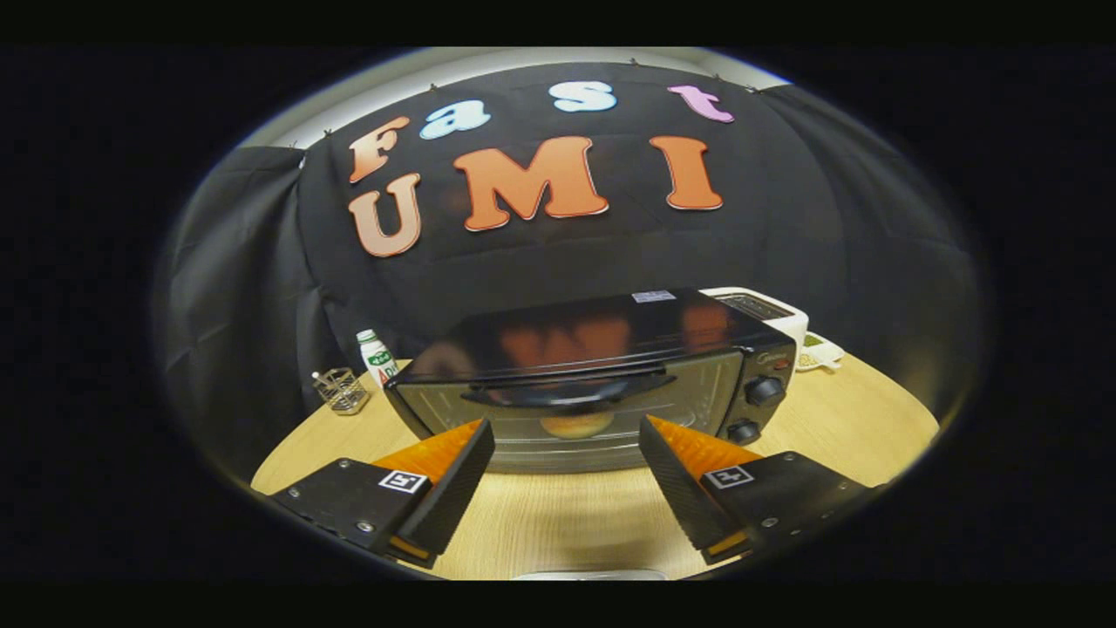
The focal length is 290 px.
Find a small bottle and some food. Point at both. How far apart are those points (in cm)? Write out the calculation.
Small bottle: pixel (377, 356), depth ≈ 45.8 cm
Food: pixel (575, 425), depth ≈ 23.1 cm
Offset across the image ≈ 37.0 cm
Depth offset = 45.8 - 23.1 = 22.7 cm
Straight-line distance = sqrt(offset across the image^2 + depth offset^2) = sqrt(37.0^2 + 22.7^2) = 43.4 cm
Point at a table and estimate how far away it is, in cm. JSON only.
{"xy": [558, 522], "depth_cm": 21.9}
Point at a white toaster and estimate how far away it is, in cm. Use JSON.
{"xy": [767, 310], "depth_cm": 39.3}
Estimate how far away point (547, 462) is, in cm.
26.9
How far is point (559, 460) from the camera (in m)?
0.266
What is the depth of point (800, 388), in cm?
33.0
